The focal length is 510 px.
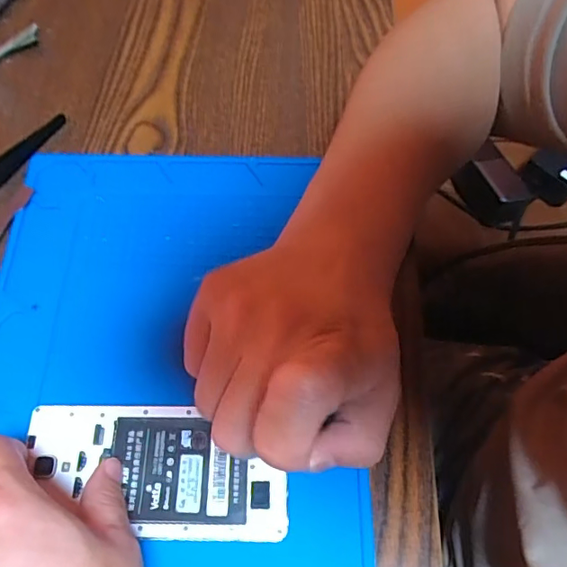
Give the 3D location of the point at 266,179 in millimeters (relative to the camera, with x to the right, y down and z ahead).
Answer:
(-13, -72, 373)

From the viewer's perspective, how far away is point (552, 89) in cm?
31.5

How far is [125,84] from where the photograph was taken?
0.424m

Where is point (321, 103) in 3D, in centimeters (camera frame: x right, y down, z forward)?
(2.9, -13.9, 42.1)

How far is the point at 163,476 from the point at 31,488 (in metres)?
0.078

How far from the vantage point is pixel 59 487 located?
0.813 ft

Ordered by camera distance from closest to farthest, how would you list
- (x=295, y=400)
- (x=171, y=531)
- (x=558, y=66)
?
(x=295, y=400), (x=171, y=531), (x=558, y=66)

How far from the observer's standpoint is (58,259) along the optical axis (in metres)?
0.331

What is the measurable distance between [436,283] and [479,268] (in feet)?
0.170

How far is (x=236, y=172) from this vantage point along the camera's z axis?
37.8 centimetres

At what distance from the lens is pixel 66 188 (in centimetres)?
36.1

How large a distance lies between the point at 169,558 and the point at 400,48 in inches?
12.70

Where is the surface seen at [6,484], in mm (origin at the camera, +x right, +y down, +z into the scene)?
(-110, 80, 189)

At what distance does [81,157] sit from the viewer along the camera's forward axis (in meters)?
0.379

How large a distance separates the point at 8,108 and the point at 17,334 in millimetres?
206

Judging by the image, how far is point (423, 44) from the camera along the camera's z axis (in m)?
0.332

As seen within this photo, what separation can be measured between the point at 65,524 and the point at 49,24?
17.16 inches

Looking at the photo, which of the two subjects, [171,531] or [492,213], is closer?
[171,531]

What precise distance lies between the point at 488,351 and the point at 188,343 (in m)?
0.434

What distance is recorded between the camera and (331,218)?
10.49 inches

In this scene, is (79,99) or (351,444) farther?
(79,99)

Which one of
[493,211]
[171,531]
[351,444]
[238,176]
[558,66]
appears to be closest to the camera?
[351,444]

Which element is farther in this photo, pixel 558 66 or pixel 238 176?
pixel 238 176
